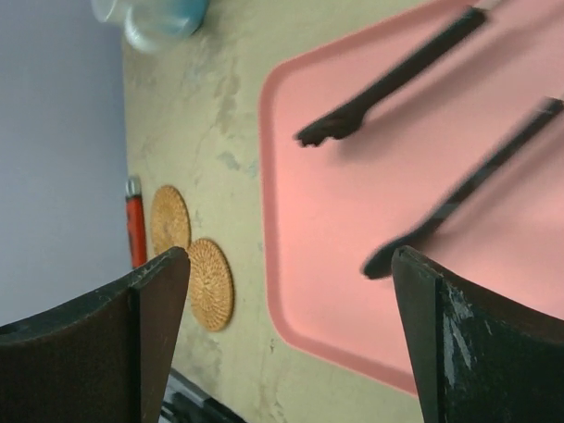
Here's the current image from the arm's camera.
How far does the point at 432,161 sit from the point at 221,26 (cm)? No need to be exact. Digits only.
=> 26
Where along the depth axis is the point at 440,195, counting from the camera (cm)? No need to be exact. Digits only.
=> 22
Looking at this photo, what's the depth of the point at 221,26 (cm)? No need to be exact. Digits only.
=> 39
